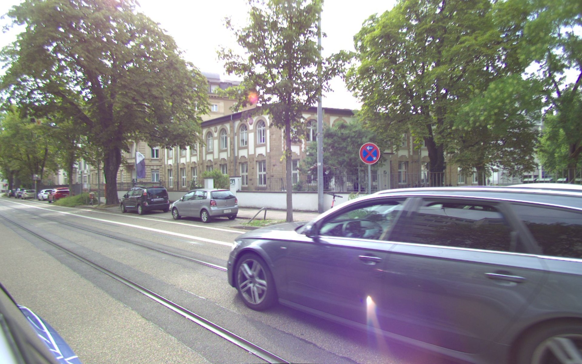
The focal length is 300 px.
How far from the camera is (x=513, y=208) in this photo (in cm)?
230

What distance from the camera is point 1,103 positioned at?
22841 millimetres

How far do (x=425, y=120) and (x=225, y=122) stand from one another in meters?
18.5

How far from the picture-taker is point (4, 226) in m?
12.6

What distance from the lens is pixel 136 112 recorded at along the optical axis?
21.6 meters

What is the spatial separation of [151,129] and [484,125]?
808 inches

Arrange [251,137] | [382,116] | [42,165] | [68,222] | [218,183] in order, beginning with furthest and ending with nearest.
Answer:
[42,165]
[251,137]
[382,116]
[218,183]
[68,222]

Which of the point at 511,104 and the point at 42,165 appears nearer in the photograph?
the point at 511,104

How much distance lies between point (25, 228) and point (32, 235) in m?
2.66

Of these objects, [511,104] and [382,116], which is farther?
[382,116]

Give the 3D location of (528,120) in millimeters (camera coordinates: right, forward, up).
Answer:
(11563, 14464, 2788)

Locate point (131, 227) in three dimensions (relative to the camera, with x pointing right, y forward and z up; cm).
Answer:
(-594, 1155, -172)

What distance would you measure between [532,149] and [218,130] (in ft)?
82.1

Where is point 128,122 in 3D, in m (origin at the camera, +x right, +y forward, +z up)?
(-10.69, 20.49, 3.85)

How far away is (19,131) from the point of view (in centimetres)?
3984

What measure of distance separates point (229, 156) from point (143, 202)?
43.4ft

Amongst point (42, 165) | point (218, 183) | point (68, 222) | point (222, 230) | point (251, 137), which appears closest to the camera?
point (222, 230)

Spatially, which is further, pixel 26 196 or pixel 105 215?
pixel 26 196

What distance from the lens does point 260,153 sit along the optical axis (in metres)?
26.7

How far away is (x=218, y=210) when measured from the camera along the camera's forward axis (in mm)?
12873

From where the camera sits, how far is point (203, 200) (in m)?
13.1

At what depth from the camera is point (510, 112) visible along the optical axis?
1518 centimetres

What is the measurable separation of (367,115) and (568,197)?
65.7ft
